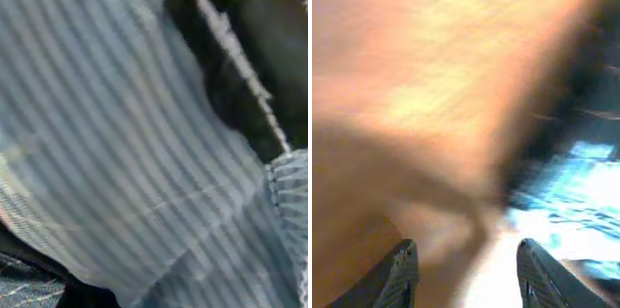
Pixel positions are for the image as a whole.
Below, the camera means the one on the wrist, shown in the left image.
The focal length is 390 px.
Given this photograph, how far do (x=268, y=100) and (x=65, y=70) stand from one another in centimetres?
3.5

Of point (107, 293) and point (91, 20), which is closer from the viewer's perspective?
point (91, 20)

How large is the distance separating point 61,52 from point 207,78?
0.03m

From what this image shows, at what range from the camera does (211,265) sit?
82 mm

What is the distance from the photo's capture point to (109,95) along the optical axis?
0.07m

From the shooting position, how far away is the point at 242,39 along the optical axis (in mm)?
68

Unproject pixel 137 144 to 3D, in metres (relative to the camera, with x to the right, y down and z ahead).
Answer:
(-0.003, -0.002, 0.073)

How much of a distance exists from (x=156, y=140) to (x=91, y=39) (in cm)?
2.1

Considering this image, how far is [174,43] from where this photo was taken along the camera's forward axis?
0.229ft

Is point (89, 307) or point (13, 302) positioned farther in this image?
point (13, 302)

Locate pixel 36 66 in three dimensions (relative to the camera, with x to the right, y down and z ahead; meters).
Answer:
(-0.021, -0.015, 0.067)

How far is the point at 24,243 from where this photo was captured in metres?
0.08

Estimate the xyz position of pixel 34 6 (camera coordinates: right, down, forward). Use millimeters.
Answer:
(-20, -25, 64)

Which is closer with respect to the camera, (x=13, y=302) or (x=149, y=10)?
(x=149, y=10)

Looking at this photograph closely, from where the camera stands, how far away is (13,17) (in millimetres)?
64

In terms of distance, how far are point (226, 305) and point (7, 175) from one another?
53 millimetres

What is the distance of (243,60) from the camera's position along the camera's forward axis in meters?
0.07

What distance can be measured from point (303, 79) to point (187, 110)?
19 mm

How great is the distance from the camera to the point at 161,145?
7.4cm

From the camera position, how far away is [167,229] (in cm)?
7.9
